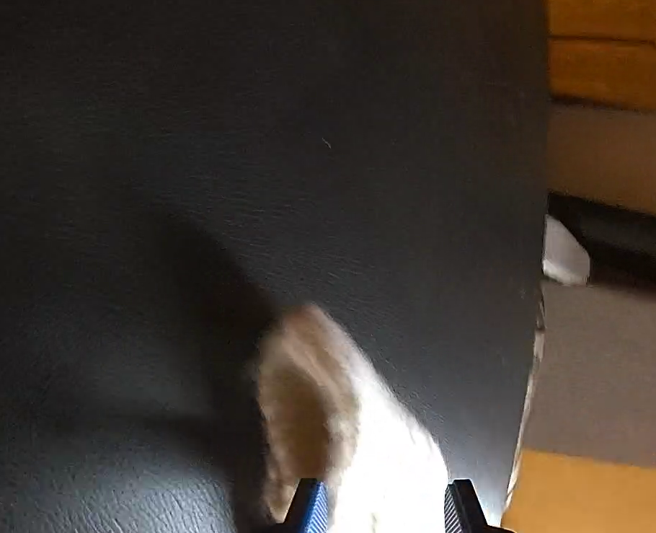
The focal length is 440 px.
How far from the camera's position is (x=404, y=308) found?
0.197 m

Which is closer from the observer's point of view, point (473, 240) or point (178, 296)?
point (178, 296)

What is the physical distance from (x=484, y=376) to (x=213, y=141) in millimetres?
257

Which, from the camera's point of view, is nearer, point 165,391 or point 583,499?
point 165,391

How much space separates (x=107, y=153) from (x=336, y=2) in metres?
0.101

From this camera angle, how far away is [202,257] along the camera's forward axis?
4.44 inches

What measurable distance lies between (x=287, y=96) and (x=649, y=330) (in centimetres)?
94.5

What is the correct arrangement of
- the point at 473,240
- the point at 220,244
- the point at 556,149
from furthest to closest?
the point at 556,149, the point at 473,240, the point at 220,244

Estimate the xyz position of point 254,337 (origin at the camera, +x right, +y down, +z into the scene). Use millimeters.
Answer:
(-22, 21, 130)

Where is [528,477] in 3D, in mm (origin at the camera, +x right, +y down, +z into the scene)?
(442, 455, 824)

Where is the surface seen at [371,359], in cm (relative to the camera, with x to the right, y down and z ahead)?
(1.8, 3.8, 17.9)

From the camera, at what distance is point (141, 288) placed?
99 millimetres

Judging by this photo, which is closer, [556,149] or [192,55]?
[192,55]

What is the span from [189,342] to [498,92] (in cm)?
26.0

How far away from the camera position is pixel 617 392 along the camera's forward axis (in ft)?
2.506

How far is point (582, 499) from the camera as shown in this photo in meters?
0.758

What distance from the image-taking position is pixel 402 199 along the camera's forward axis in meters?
0.186

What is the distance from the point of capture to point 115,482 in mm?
92

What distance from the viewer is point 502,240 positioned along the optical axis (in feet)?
0.973

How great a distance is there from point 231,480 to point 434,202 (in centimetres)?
15.3

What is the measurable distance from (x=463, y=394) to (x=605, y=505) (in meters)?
0.818

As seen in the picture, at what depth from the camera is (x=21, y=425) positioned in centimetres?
7.4

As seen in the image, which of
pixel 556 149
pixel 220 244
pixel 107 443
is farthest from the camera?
pixel 556 149
